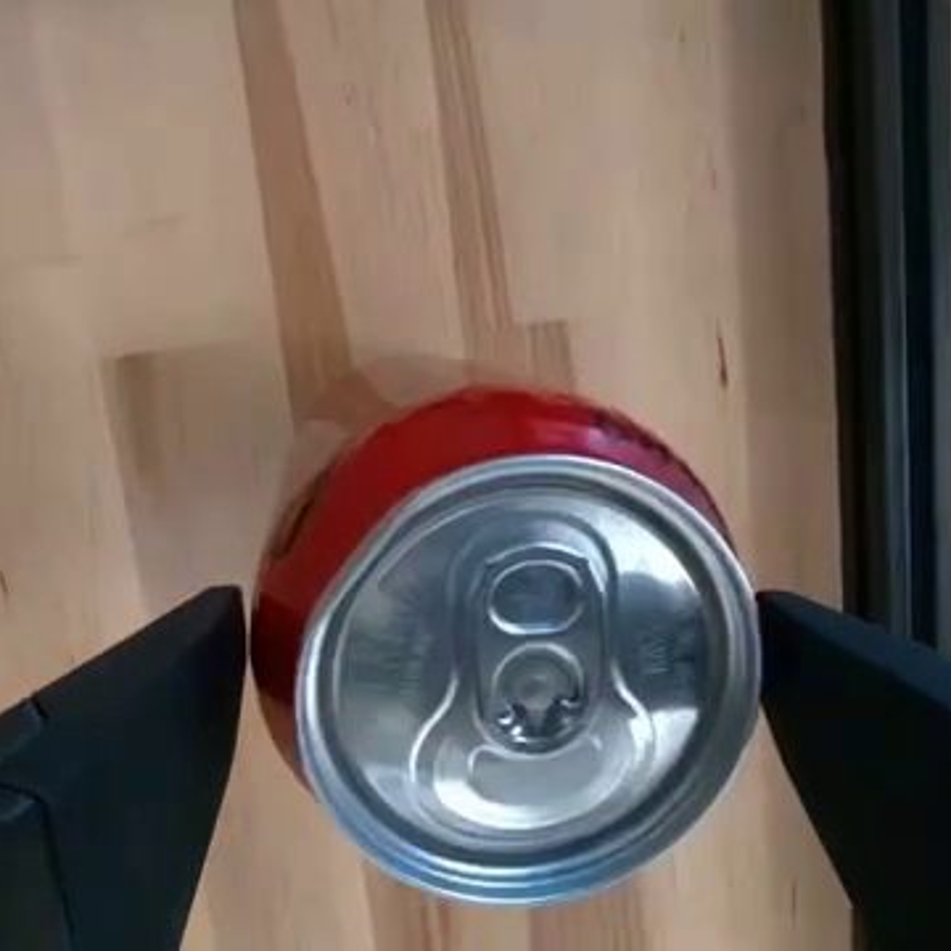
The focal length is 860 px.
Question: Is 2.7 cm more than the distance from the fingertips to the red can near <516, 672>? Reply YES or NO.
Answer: YES

